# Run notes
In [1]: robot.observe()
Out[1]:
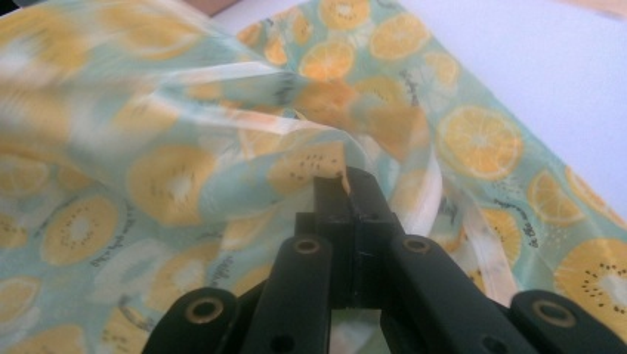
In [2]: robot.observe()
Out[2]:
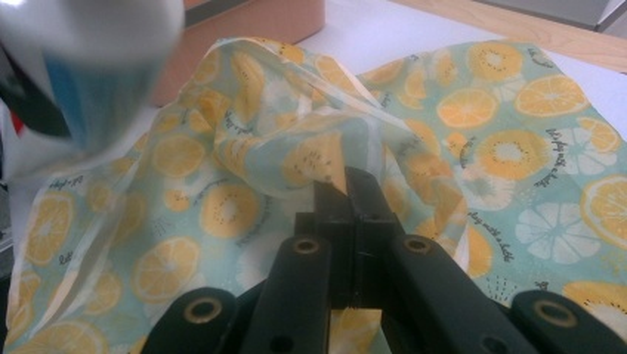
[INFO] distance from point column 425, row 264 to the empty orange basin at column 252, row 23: 347 millimeters
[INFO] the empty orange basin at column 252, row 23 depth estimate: 345 millimeters
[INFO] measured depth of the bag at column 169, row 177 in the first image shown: 178 millimeters
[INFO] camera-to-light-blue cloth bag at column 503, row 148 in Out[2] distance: 237 millimeters
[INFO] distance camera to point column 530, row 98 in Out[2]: 254 millimeters
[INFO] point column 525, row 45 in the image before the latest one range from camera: 258 millimeters
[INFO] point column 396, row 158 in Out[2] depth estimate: 165 millimeters
